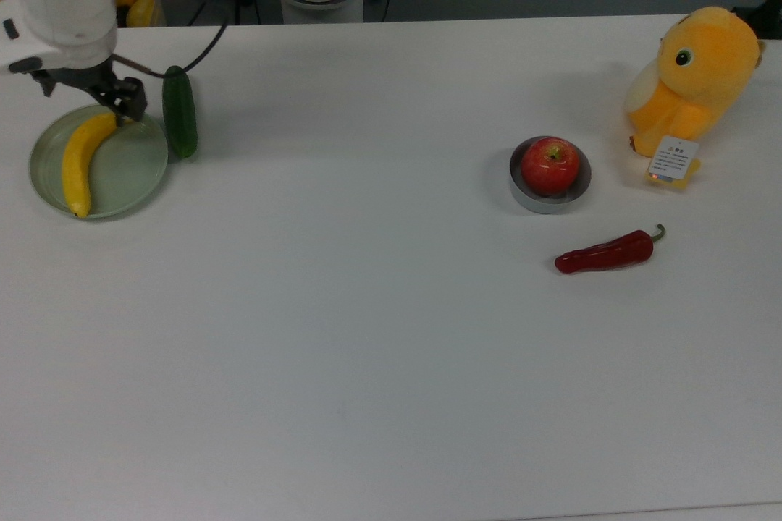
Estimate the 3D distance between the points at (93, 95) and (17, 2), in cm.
14.6
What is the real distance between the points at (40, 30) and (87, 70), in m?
0.080
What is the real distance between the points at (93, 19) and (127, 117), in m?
0.213
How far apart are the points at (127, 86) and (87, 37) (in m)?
0.122
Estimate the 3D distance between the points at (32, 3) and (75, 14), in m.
0.036
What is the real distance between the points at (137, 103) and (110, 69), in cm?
5.5
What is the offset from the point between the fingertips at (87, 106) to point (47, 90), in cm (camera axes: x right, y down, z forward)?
-3.5, -1.2, -3.2
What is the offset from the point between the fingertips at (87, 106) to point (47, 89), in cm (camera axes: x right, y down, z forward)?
-3.5, -1.3, -3.3
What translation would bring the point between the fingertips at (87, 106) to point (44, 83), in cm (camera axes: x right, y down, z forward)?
-3.2, -1.6, -4.6
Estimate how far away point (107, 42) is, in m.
0.659
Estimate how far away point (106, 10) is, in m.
0.624
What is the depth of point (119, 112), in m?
0.796
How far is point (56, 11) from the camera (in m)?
0.580
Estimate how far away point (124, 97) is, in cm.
76.2
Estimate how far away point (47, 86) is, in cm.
79.6
